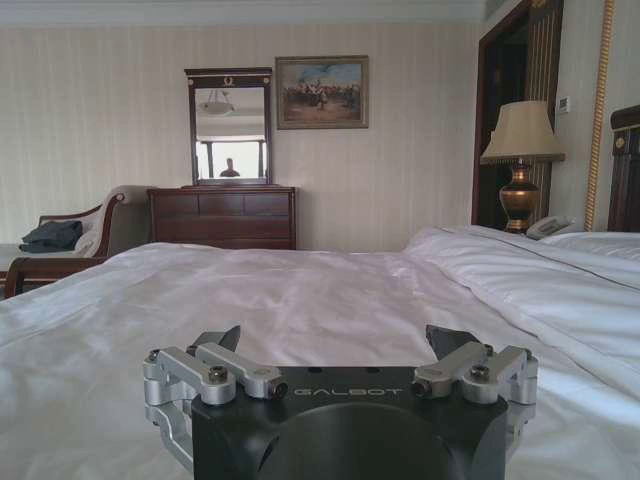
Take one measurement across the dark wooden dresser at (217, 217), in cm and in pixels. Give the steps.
True size ≈ 112.9 cm
Edge pixels: (151, 217), (294, 217)
Size in pixels = 294 - 151 = 143 px
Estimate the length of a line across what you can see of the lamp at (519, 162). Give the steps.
True size ≈ 59.3 cm
Edge pixels: (502, 205), (545, 101)
Size in pixels = √((545 - 502)² + (205 - 101)²) = 113 px
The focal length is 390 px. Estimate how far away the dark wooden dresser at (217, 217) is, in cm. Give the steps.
Distance = focal length · true size / size in pixels = 390 · 112.9 / 143 = 307.9 cm
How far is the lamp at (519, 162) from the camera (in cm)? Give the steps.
Distance = focal length · true size / size in pixels = 390 · 59.3 / 113 = 204.7 cm
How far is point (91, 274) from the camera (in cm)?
115.4
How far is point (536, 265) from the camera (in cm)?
83.8
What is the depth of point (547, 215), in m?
2.34
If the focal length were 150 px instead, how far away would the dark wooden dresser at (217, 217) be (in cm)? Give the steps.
Distance = focal length · true size / size in pixels = 150 · 112.9 / 143 = 118.4 cm
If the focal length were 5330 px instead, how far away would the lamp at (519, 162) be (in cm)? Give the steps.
Distance = focal length · true size / size in pixels = 5330 · 59.3 / 113 = 2797.1 cm
